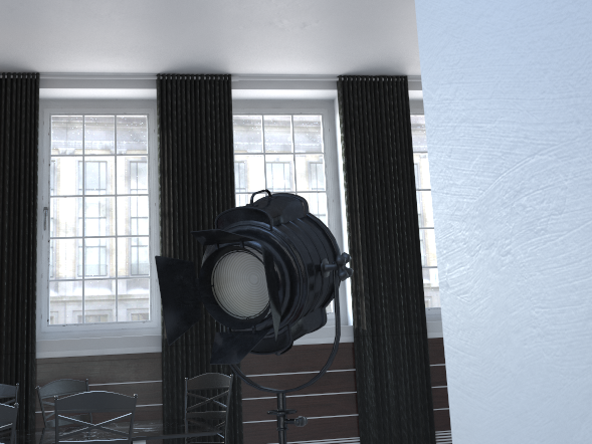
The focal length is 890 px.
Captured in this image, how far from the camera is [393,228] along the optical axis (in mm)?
7503

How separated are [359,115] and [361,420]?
2.49 metres

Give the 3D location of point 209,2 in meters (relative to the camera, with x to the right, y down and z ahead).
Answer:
(-0.56, -1.42, 5.67)

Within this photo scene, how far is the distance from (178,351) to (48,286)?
121 centimetres

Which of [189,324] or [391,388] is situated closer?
[189,324]

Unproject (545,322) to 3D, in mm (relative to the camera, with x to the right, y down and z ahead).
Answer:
(611, 245, 2235)

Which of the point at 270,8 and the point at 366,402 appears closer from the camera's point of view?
the point at 270,8

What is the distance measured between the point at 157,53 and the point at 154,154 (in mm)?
1120

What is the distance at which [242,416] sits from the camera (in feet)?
23.3

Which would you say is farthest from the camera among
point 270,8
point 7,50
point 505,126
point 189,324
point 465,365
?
point 7,50

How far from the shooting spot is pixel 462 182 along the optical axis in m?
2.60

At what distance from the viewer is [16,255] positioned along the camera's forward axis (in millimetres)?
6818

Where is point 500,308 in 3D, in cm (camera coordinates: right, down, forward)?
(55, 23, 243)

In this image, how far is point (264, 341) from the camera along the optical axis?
7.35 ft

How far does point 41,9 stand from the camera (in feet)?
18.5

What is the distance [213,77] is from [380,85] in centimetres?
144

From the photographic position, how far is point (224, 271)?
7.42 ft

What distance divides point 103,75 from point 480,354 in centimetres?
528

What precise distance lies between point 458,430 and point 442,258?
0.50 metres

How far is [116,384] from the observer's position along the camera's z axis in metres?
6.95

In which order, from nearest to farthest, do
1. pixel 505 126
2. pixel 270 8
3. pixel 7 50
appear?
pixel 505 126 < pixel 270 8 < pixel 7 50

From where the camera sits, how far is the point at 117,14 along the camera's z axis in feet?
19.0

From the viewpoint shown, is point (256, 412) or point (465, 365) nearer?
point (465, 365)
